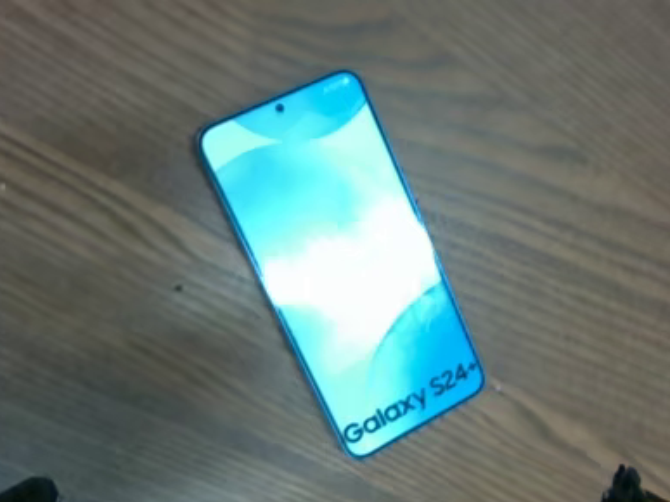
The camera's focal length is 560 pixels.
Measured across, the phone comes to 76 millimeters.
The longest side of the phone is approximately 154 millimeters.
